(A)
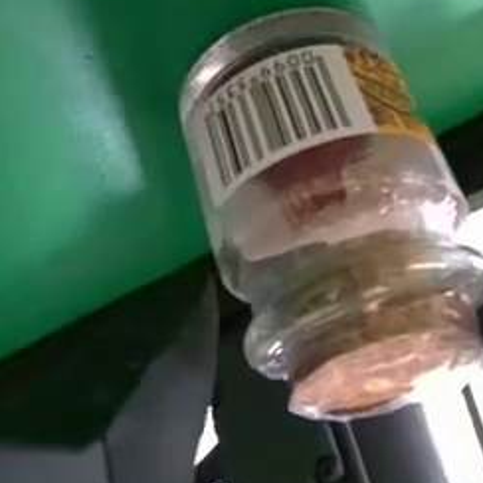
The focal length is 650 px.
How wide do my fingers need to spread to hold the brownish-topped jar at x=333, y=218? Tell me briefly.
The real width of the brownish-topped jar at x=333, y=218 is roughly 1.6 inches.
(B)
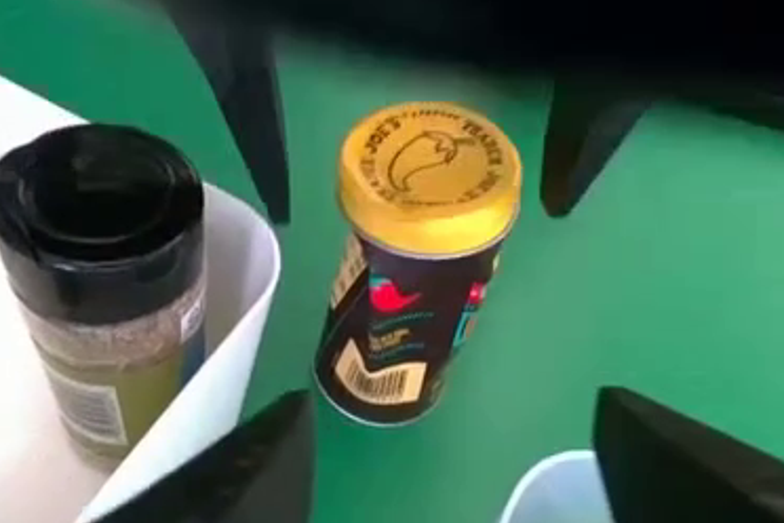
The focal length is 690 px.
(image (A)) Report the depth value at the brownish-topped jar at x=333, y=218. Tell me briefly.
The estimated depth of the brownish-topped jar at x=333, y=218 from the camera is 3.7 inches.
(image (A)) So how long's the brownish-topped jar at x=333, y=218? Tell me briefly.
The true length of the brownish-topped jar at x=333, y=218, not its pixel size, is 2.7 inches.
